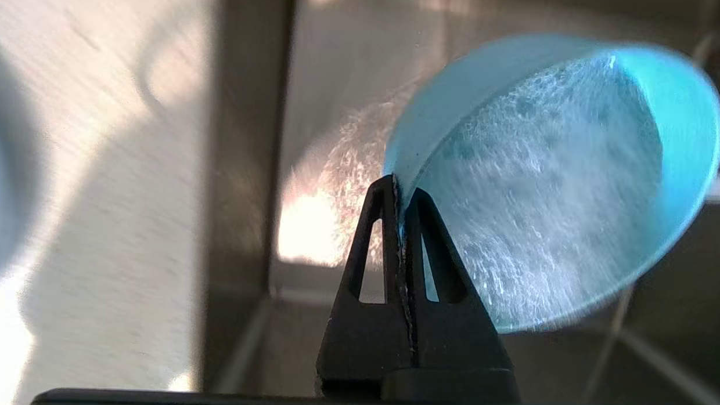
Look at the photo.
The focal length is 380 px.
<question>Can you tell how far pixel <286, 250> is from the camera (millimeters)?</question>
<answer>approx. 476 mm</answer>
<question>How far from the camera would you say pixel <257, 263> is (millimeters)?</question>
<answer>approx. 393 mm</answer>
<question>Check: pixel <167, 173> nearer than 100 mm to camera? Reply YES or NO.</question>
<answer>NO</answer>
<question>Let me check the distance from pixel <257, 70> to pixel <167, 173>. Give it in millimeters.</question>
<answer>approx. 118 mm</answer>
